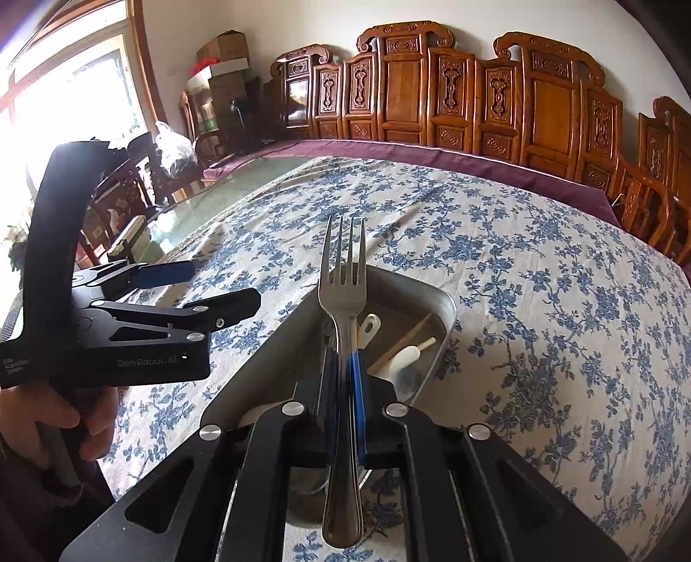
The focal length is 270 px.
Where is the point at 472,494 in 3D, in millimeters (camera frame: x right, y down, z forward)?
(34, 54, 50)

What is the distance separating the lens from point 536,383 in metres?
0.19

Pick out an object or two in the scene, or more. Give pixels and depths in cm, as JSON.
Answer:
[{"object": "steel fork", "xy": [343, 281], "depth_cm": 17.0}, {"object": "tray", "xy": [259, 359], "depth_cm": 20.0}]

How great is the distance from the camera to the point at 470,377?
0.685ft

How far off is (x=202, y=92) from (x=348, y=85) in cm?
103.5

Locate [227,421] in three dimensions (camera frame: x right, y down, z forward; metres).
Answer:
(-0.092, 0.103, 0.179)

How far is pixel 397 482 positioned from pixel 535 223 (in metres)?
0.43

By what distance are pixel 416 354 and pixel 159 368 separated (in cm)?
18.2

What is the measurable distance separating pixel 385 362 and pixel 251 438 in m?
0.16

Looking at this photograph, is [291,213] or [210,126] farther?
[210,126]

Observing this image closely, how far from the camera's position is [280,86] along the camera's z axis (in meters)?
1.34

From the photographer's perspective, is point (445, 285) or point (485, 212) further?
point (485, 212)

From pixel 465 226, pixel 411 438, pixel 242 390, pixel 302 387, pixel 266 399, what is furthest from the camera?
pixel 465 226

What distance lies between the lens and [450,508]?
1.59 inches

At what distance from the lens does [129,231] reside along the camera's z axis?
0.44 m

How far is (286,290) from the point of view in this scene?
32.1 centimetres

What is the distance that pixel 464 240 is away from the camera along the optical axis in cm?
34.3

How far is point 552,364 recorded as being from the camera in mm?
195
